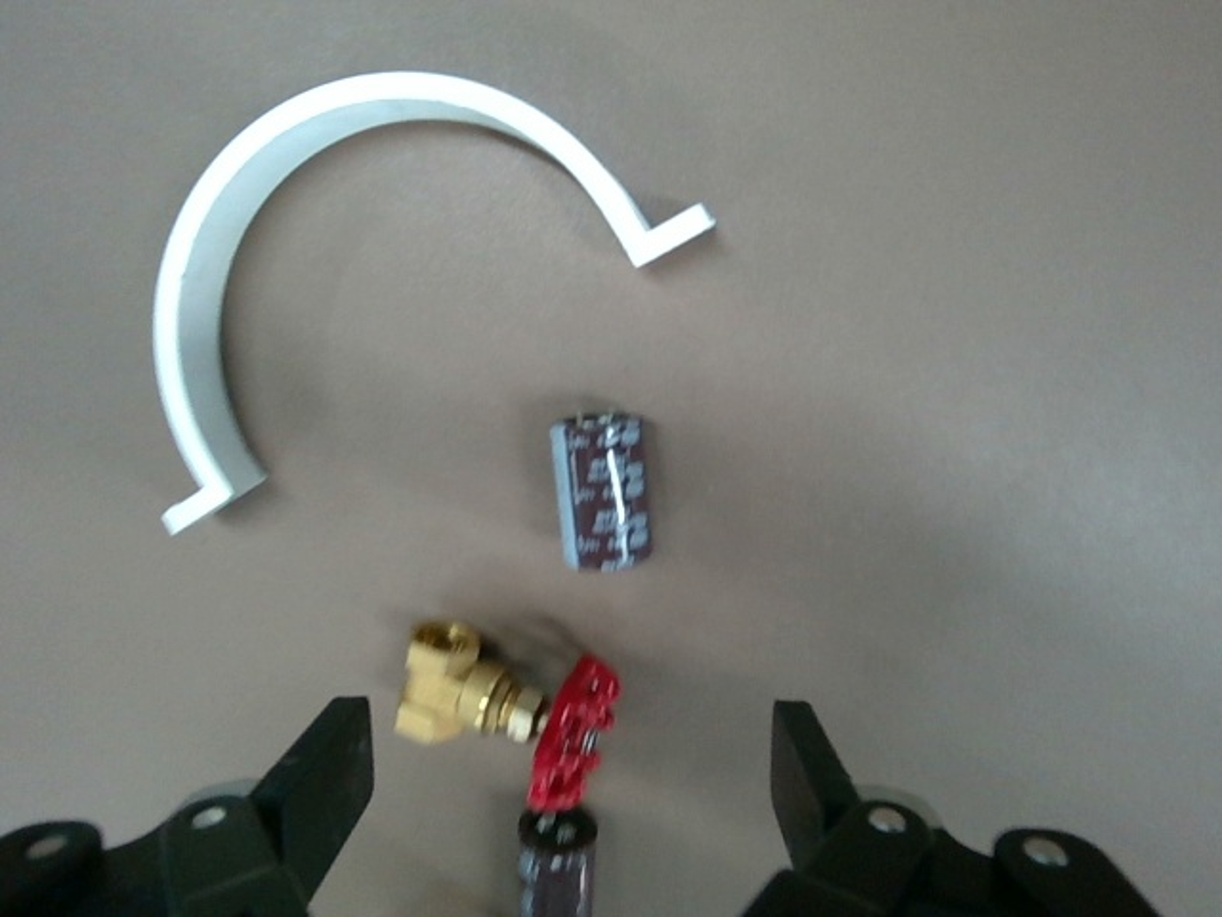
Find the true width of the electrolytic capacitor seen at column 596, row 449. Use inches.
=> about 1.1in
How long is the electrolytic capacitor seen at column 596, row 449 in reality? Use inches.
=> about 1.9in
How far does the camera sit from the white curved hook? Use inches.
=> about 8.5in
